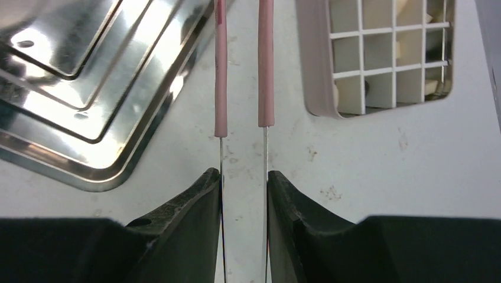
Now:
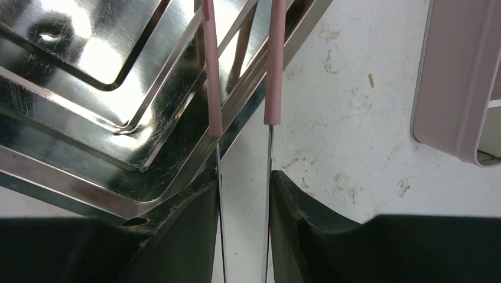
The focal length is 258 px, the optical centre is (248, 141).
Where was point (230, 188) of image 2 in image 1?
[169, 156]
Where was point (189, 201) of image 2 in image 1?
on the gripper
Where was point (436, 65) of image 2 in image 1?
[307, 55]
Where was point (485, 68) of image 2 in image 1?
[326, 51]
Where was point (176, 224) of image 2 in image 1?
on the gripper
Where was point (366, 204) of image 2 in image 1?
[283, 168]
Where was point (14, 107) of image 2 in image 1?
out of view
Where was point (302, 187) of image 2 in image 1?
[228, 154]
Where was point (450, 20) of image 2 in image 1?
[307, 25]
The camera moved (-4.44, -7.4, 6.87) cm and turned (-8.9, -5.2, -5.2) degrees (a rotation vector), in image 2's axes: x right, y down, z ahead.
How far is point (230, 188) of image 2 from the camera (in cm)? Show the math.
Same point in image 1: (169, 156)
Lens distortion: small
Corrected for the turn = (169, 156) rotated by (8.9, 5.2, 5.2) degrees = (194, 110)
Disparity in y = 110 - 188 = -78 px
Pixels from centre = 110 - 141 = -31 px
Depth = (focal length · move down - pixels from centre · move ahead) / disparity = (258 · (-7.4) - (-31) · 6.87) / (-78) = (-1909.2 - (-212.97)) / (-78) = -1696.23 / (-78) = 21.7 cm
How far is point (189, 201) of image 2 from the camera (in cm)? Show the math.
Same point in image 1: it moves with the camera, so can't triangulate
Estimated depth ≈ 9.1 cm
